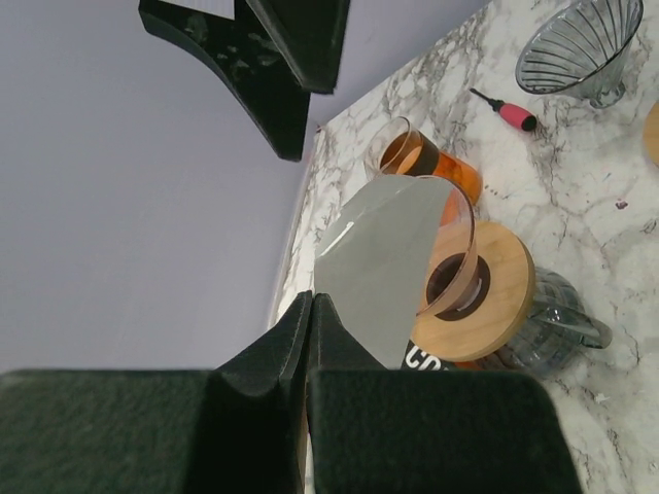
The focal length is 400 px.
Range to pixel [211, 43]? 8.7 inches.
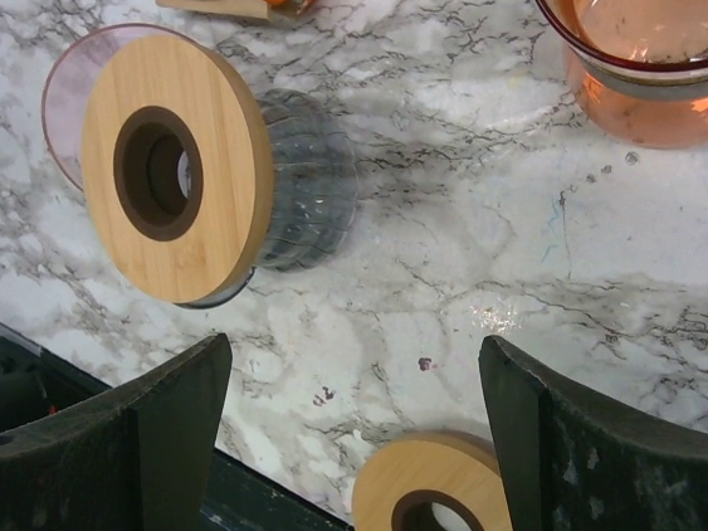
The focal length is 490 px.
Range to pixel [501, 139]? 9.9 inches.
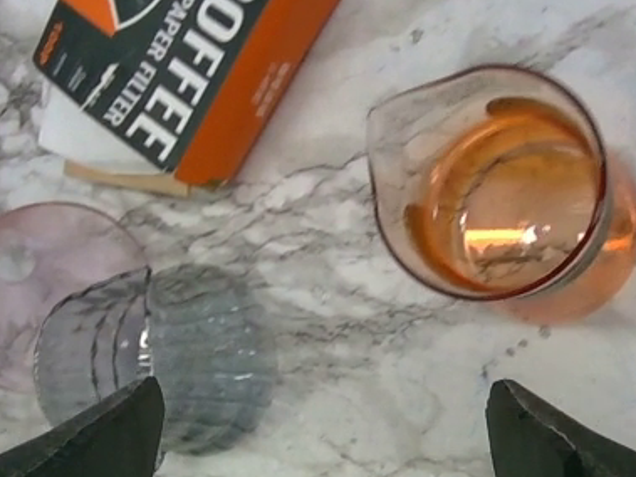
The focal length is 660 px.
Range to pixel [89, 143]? 15.8 inches.
